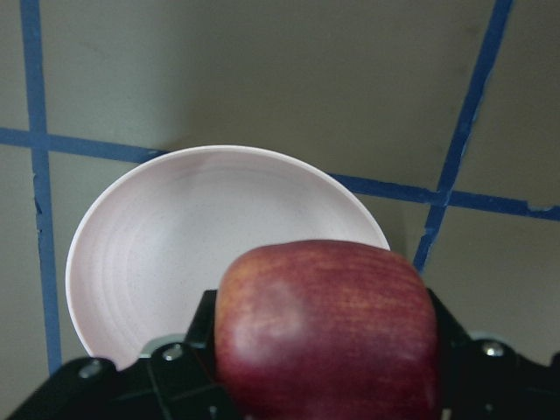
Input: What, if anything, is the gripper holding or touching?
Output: The gripper appears to be holding a red apple.
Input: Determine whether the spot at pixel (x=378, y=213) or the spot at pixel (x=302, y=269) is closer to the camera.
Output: spot at pixel (x=302, y=269)
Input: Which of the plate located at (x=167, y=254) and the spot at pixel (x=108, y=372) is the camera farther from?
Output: plate located at (x=167, y=254)
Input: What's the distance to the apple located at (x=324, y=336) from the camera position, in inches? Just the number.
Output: 4.3
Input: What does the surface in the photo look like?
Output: It is a plain greyish-beige surface marked with a grid of blue lines.
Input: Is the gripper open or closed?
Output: The gripper is partly open, with its jaws apart on either side of an object.
